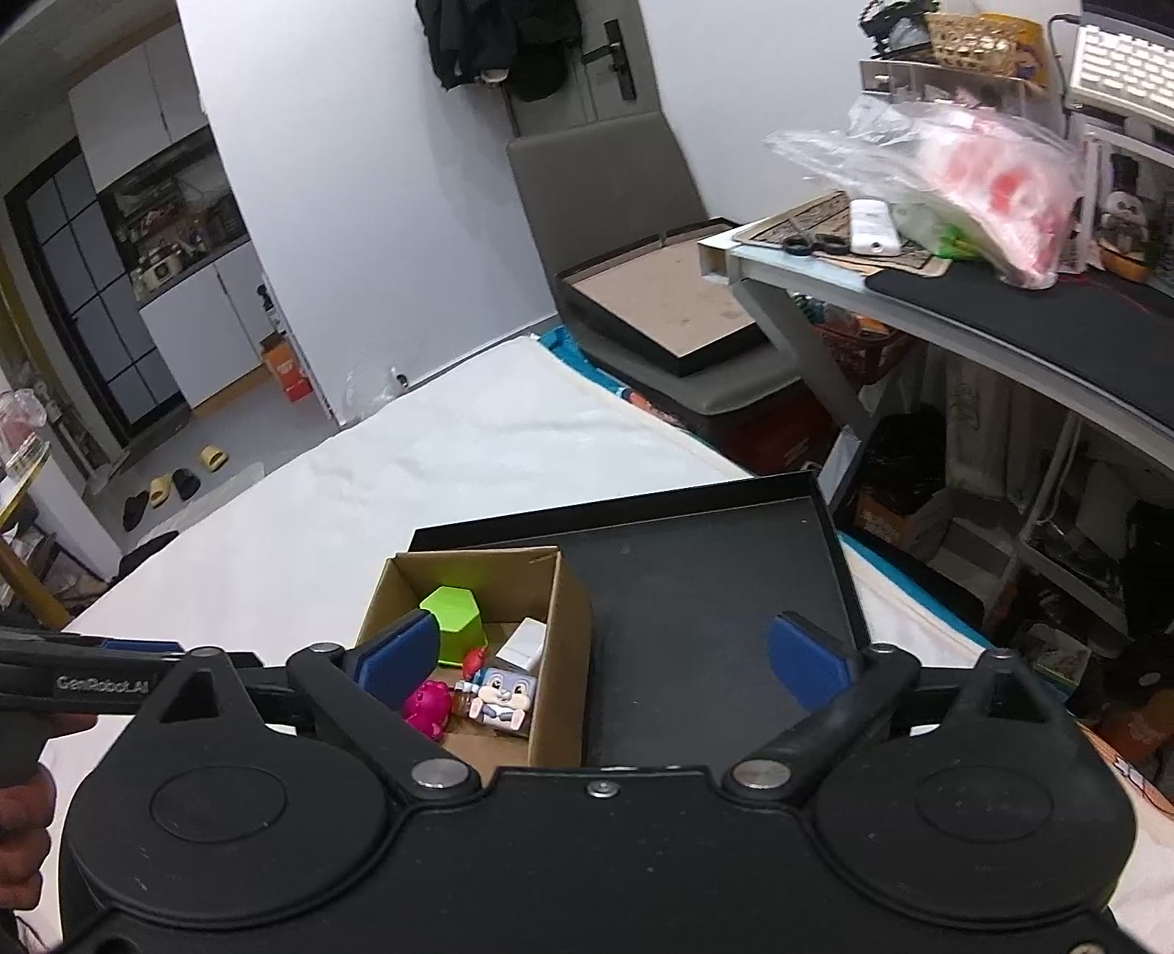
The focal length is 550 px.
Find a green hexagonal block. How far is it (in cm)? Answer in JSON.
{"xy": [454, 607], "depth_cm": 44.7}
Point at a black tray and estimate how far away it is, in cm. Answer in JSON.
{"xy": [687, 577], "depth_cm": 49.7}
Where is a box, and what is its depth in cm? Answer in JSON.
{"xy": [919, 534], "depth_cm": 84.1}
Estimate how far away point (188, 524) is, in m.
1.638
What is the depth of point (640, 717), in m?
0.408
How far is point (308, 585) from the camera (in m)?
0.603
